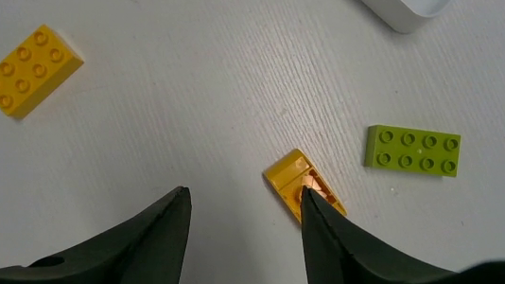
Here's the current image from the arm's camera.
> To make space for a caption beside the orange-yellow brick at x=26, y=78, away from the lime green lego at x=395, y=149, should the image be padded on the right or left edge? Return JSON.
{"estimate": "left"}
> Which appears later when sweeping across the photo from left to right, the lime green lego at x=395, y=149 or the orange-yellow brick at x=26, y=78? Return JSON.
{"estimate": "the lime green lego"}
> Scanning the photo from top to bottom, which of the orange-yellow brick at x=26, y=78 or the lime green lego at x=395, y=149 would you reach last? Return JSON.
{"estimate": "the lime green lego"}
